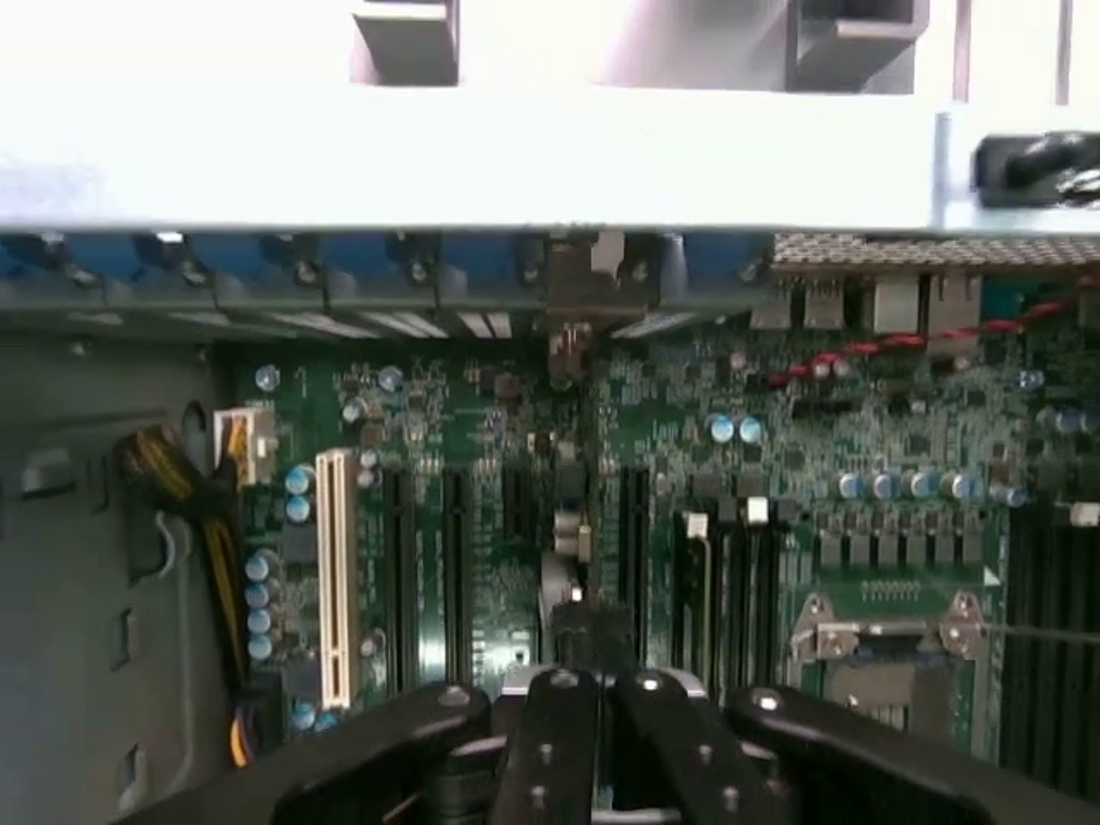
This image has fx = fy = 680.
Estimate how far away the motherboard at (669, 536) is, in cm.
24.5
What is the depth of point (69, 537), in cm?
15.5
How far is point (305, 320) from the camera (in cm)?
15.2
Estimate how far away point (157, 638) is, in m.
0.193
